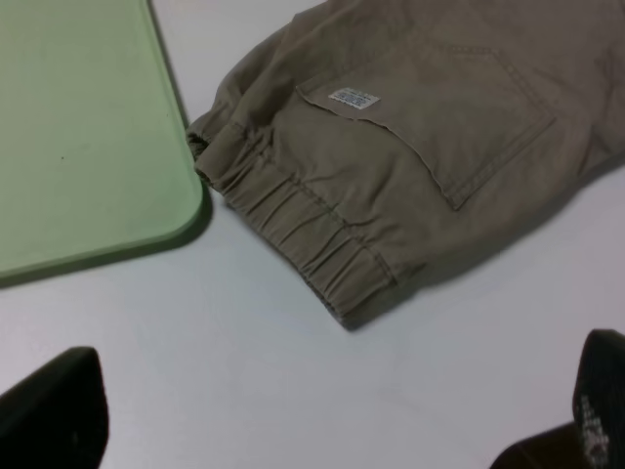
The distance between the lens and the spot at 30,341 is thirty-six centimetres.
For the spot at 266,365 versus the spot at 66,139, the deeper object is the spot at 66,139.
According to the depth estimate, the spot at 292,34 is forty-six centimetres from the camera.
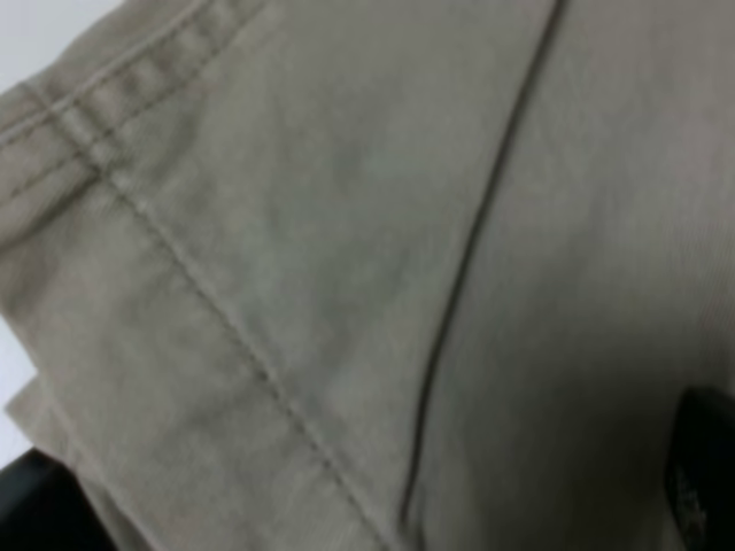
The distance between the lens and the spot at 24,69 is fourteen centimetres.
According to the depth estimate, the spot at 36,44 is fourteen centimetres from the camera.
